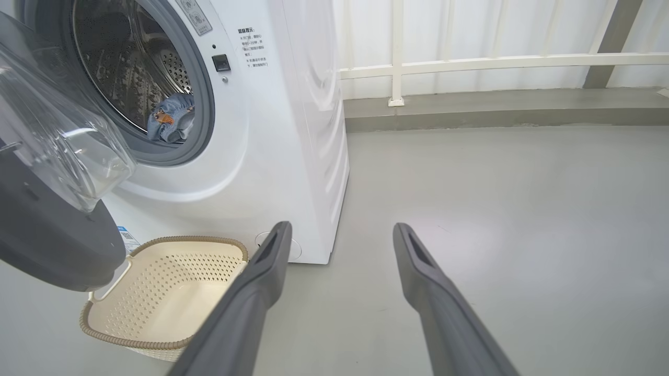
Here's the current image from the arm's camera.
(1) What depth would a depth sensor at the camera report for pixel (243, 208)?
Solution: 0.504 m
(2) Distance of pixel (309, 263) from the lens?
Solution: 0.591 m
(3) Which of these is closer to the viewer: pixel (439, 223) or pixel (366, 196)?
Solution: Pixel (439, 223)
